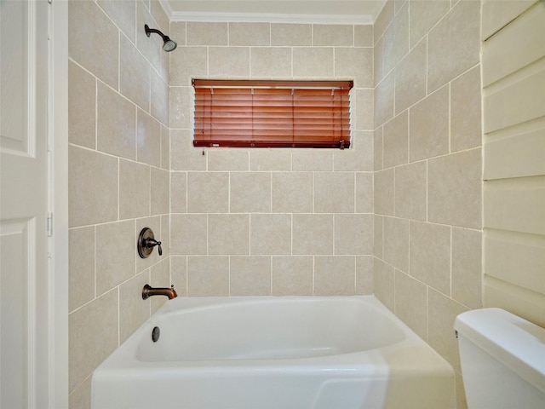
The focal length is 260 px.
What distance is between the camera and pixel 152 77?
1.42 m

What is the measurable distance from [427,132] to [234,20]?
1.38m

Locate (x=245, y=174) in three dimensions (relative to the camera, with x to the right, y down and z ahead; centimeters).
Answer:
(-18, -20, 169)

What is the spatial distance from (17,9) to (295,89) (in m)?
1.35

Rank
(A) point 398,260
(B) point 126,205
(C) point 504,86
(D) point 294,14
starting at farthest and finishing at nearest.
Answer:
(D) point 294,14, (A) point 398,260, (B) point 126,205, (C) point 504,86

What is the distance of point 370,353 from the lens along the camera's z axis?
3.34 feet

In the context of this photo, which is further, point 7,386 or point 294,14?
point 294,14

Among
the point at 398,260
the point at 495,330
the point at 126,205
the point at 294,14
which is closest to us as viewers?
the point at 495,330

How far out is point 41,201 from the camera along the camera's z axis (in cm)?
74

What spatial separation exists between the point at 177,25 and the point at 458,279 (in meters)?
2.06

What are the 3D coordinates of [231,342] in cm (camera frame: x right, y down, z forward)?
(-26, 85, 158)

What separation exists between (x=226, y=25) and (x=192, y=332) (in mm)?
1934

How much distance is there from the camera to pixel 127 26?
1.16 metres

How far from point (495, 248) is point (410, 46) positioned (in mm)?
1010

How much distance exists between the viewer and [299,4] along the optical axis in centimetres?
157

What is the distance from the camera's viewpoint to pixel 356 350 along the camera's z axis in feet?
5.08

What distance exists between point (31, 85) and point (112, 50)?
439mm

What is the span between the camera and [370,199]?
171cm

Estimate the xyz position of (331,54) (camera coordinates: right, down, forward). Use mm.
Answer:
(390, -992, 1690)

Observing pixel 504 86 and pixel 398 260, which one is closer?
pixel 504 86

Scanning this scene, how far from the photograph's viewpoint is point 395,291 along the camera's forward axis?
4.62 ft

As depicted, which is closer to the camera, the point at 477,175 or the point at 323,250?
the point at 477,175

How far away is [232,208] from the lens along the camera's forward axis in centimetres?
169
